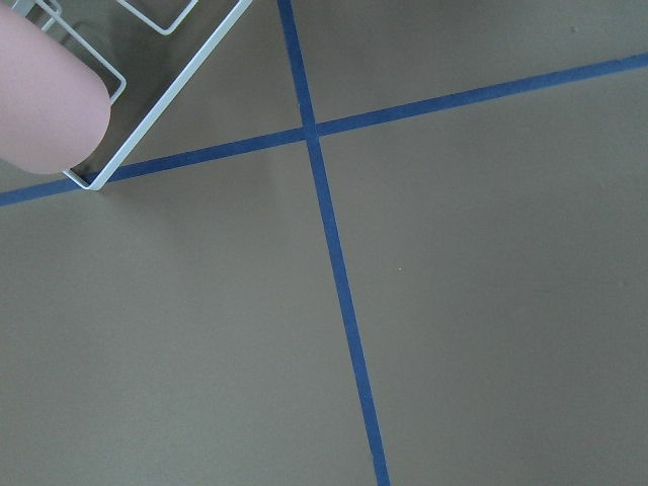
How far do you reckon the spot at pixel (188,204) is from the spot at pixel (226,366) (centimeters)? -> roughly 12.9 centimeters
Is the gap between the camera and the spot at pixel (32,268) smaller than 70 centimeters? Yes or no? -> yes
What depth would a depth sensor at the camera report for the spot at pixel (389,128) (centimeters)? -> roughly 35.6 centimeters
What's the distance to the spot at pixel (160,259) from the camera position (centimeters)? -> roughly 36.6 centimeters
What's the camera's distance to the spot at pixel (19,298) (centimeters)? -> roughly 37.1 centimeters
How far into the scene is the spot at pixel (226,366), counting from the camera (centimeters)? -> roughly 36.8 centimeters
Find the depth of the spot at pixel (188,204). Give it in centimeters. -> roughly 36.3 centimeters
